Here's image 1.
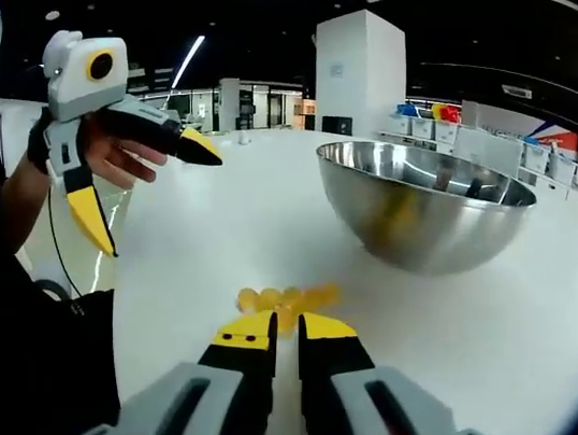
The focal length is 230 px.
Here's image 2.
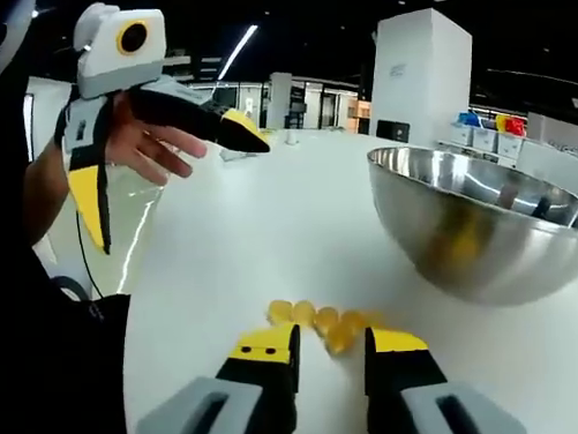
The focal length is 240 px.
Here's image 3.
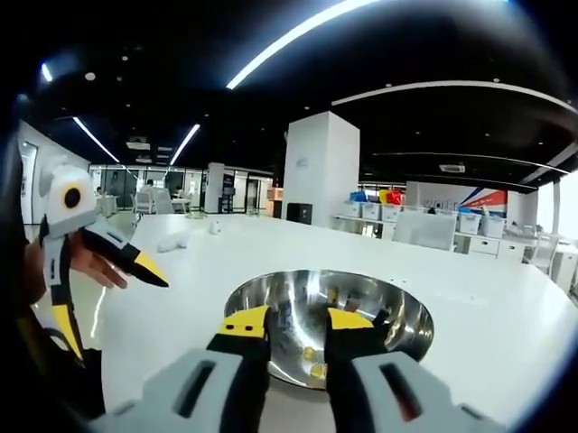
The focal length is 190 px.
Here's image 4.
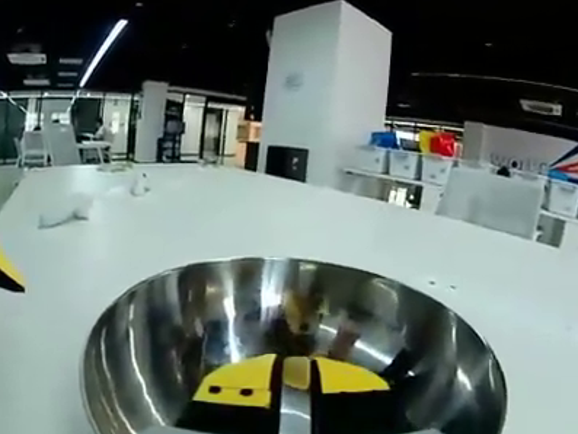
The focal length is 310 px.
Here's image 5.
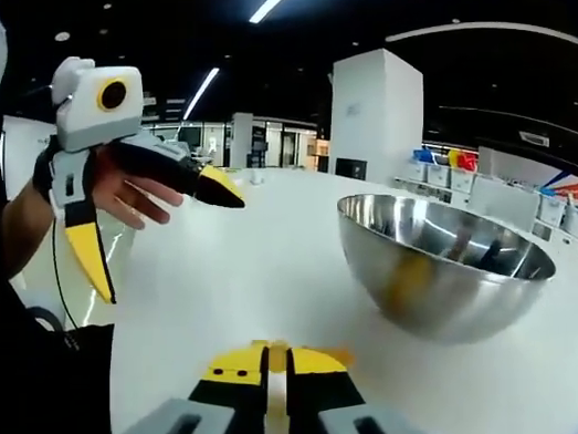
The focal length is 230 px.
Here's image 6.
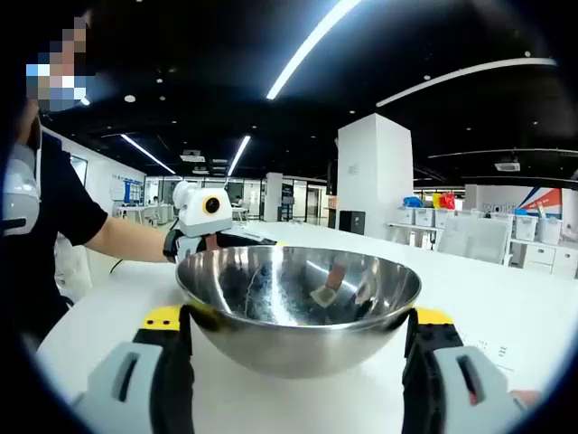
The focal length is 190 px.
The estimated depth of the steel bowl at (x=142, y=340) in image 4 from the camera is 15cm.
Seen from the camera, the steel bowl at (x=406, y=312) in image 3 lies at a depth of 16cm.
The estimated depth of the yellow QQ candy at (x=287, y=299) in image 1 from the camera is 15cm.
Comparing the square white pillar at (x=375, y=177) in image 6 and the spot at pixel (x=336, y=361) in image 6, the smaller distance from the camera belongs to the spot at pixel (x=336, y=361) in image 6.
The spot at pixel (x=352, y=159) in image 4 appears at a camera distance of 283cm.
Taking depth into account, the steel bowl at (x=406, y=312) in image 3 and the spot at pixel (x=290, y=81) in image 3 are 308cm apart.
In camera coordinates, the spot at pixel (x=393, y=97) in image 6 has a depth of 224cm.
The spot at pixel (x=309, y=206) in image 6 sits 572cm from the camera.
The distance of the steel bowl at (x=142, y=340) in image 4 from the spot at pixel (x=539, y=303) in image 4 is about 53cm.
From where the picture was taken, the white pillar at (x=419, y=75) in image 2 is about 220cm away.
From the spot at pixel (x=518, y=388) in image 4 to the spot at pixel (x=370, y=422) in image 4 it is 26cm.
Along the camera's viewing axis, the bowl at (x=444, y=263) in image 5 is 9cm out.
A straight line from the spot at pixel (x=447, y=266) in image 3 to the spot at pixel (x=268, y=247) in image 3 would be 70cm long.
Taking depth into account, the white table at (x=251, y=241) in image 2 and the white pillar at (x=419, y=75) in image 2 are 300cm apart.
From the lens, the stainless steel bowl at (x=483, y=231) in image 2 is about 7cm away.
